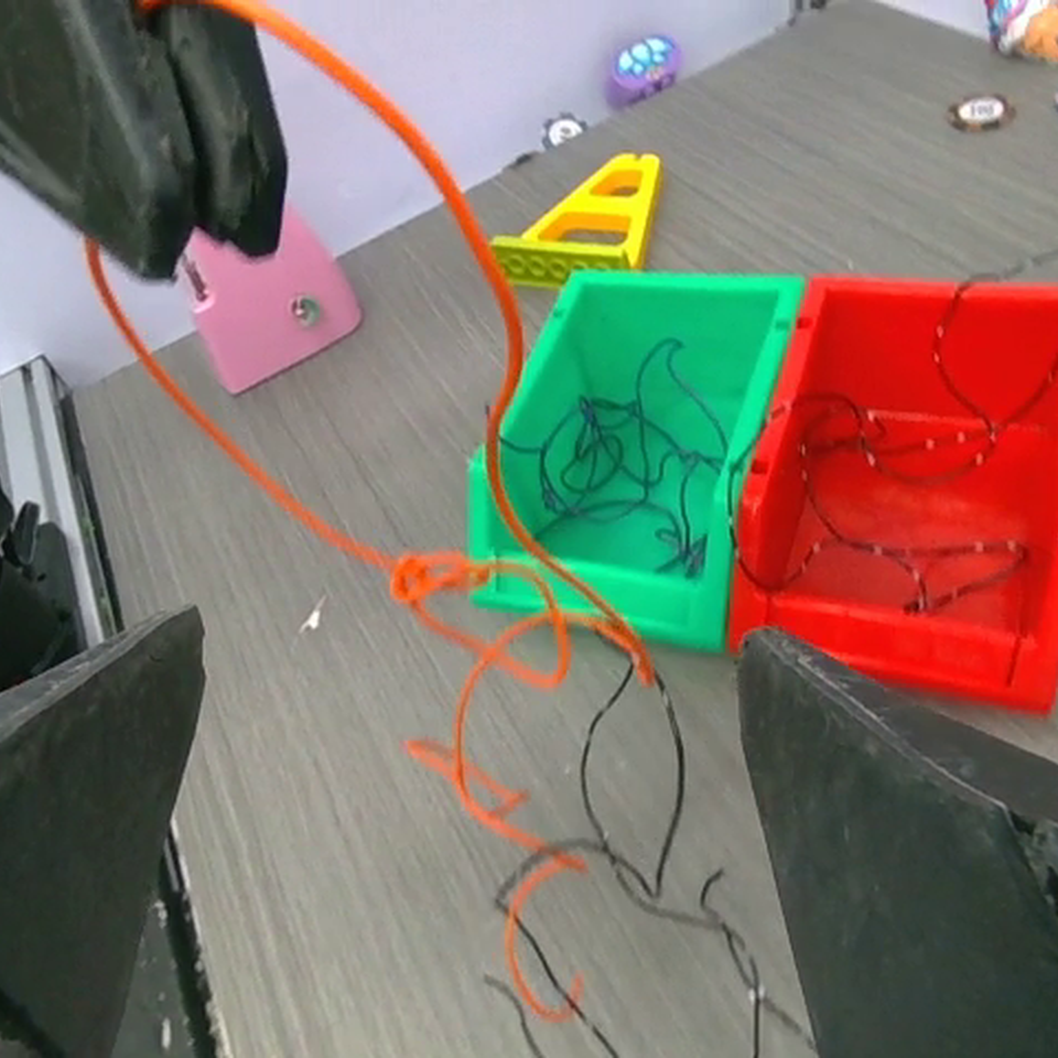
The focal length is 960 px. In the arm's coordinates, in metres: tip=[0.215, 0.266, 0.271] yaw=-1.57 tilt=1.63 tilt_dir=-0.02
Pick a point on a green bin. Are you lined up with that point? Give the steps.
Green bin: at (655, 358)
Spot straight below the gripper: (463, 639)
Gap right in the picture ~ 0.042 m
Gap up in the picture ~ 0.328 m
Picture right, in the arm's axes = (cos(yaw), sin(yaw)) = (cos(-1.57), sin(-1.57)) = (0.001, -1.000)
Picture up, in the arm's axes = (-sin(yaw), cos(yaw)) = (1.000, 0.001)
Move = gap right * picture right + gap up * picture up = 0.042 * (0.001, -1.000) + 0.328 * (1.000, 0.001) = (0.328, -0.042) m
New position = tip + move = (0.215, 0.266) + (0.328, -0.042) = (0.543, 0.224) m
Distance to move = sqrt(0.328**2 + (-0.042)**2) = 0.331 m
Lined up (within 0.02 m)? 0.331 >= 0.02, so no
